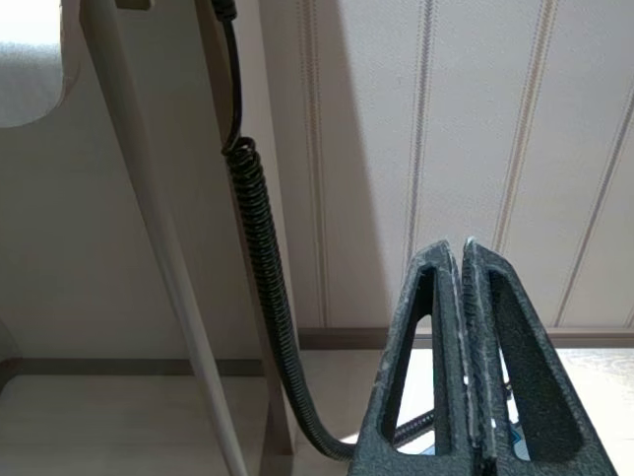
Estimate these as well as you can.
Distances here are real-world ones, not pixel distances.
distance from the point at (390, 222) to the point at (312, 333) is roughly 36 centimetres
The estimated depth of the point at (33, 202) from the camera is 107 centimetres.
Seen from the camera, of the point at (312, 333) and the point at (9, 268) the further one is the point at (312, 333).
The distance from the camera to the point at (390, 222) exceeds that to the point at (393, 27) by 27 centimetres.
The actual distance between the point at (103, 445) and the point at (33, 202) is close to 48 centimetres.
